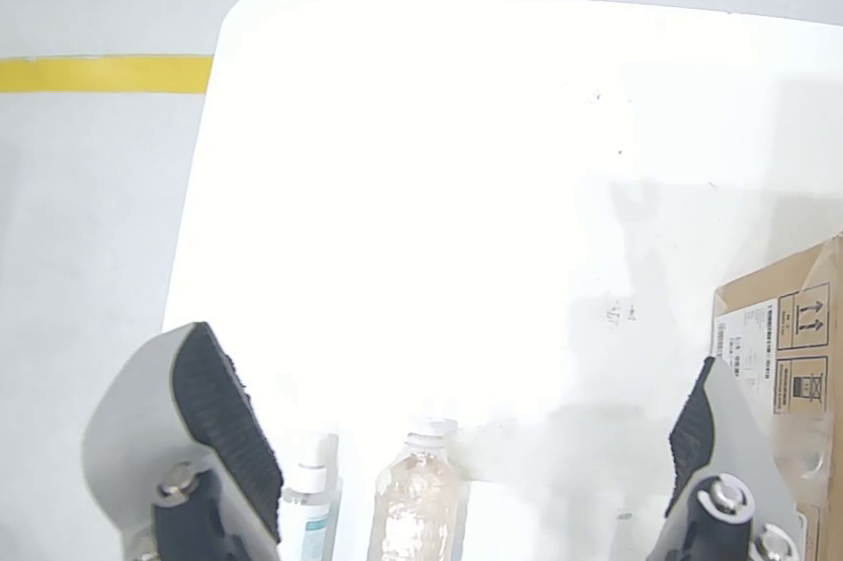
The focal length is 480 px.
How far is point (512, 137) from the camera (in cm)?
42.0
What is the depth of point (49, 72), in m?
1.168
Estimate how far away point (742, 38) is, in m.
0.406
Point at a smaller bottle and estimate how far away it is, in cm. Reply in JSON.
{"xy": [303, 502], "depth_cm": 37.7}
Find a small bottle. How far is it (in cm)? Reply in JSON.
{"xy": [417, 491], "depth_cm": 37.6}
